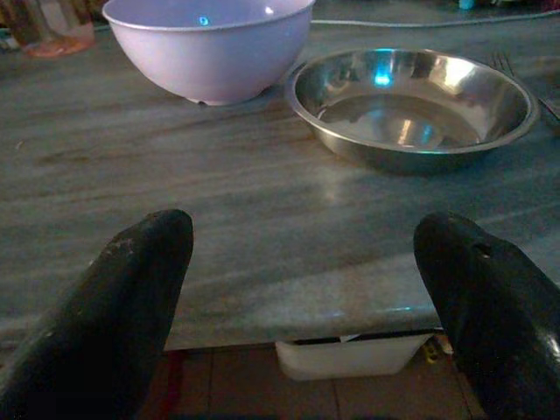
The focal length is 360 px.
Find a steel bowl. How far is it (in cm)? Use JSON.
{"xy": [411, 104], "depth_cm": 23.9}
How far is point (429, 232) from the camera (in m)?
0.093
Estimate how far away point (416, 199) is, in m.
0.177
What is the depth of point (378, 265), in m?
0.150
